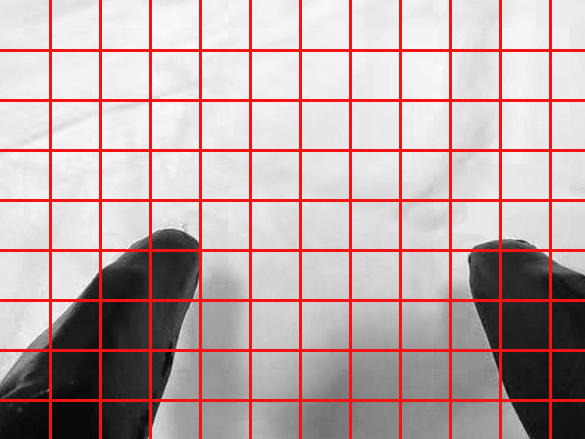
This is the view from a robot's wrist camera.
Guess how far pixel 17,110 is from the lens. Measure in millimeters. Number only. 155
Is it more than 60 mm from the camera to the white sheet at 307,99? Yes.
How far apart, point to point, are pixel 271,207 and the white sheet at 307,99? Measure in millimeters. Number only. 40
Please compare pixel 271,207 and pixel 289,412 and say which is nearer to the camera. pixel 289,412
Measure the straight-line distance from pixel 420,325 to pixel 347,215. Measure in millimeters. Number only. 39
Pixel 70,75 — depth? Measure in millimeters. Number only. 158
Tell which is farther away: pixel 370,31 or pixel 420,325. pixel 370,31
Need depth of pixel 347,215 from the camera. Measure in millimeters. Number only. 136
